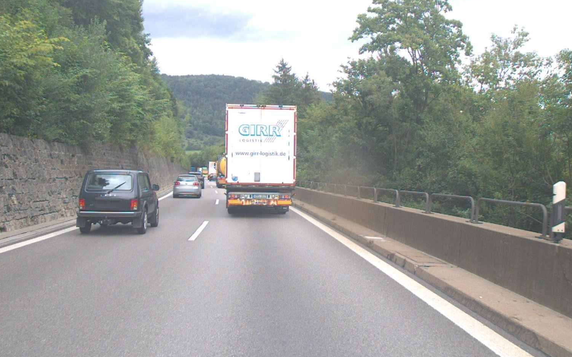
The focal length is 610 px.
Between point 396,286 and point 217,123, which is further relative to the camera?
point 217,123

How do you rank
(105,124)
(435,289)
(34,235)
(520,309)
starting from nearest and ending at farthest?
(520,309) < (435,289) < (34,235) < (105,124)

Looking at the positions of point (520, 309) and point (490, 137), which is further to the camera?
point (490, 137)

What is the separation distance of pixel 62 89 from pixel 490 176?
1499cm

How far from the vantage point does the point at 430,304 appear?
762 cm

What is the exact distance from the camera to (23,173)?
1696 centimetres

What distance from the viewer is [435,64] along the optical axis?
28.9 m

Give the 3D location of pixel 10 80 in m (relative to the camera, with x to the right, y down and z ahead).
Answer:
(-7.39, -2.51, 16.33)

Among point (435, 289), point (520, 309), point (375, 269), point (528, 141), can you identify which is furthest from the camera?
point (528, 141)

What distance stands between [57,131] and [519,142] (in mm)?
15375

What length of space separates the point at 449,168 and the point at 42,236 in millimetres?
16214

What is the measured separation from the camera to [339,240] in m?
15.1

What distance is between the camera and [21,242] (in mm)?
13730

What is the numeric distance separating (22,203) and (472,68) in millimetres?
25806

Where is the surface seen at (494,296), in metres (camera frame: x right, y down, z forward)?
(2.58, 1.39, 7.64)

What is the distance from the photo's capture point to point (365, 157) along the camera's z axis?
41.6 m

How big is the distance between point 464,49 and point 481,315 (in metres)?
25.6

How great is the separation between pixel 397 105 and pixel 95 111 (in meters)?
19.3

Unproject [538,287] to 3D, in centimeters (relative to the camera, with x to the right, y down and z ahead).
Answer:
(302, 124, 739)

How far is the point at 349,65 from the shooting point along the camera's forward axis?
41179 millimetres

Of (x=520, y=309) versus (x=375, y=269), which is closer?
(x=520, y=309)

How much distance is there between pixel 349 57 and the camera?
4144 centimetres

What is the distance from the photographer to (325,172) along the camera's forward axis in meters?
57.6
